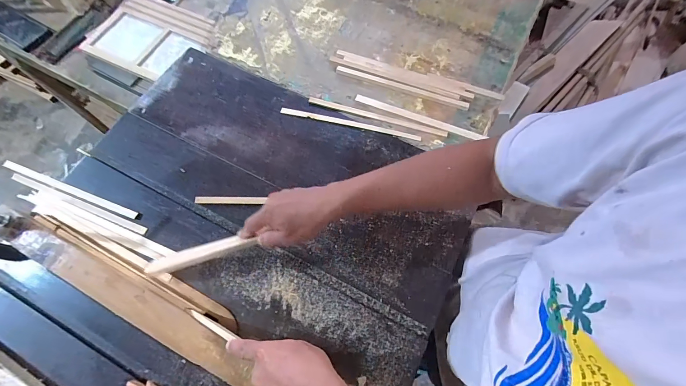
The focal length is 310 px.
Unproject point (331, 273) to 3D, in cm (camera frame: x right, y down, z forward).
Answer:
(-2.2, 14.7, 56.4)

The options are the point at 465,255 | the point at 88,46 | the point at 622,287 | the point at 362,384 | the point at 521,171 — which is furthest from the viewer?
the point at 88,46

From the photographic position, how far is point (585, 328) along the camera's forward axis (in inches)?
9.25

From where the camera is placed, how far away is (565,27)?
1615 mm

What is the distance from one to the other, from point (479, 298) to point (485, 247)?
124mm

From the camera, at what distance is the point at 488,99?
0.719 metres

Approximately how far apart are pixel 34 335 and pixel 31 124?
71.53 inches

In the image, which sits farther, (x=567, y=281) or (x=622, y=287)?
(x=567, y=281)

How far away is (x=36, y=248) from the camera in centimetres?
52.9

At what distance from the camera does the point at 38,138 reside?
1.685 m

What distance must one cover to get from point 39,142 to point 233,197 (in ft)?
5.876

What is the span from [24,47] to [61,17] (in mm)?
130

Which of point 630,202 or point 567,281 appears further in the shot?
point 567,281

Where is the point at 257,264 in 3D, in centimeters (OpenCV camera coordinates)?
(-15.4, 13.0, 56.3)

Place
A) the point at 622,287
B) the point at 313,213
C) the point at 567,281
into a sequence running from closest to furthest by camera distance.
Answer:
the point at 622,287, the point at 567,281, the point at 313,213

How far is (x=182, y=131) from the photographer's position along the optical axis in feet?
2.199

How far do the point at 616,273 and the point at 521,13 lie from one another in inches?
33.31

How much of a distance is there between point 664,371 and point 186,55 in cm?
91.1

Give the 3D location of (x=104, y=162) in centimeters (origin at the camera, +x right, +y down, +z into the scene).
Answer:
(-49.4, -6.4, 64.7)

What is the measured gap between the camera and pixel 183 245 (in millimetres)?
570

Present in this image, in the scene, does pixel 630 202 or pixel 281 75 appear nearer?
pixel 630 202

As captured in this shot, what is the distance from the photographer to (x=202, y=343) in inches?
18.90

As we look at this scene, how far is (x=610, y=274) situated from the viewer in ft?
0.737
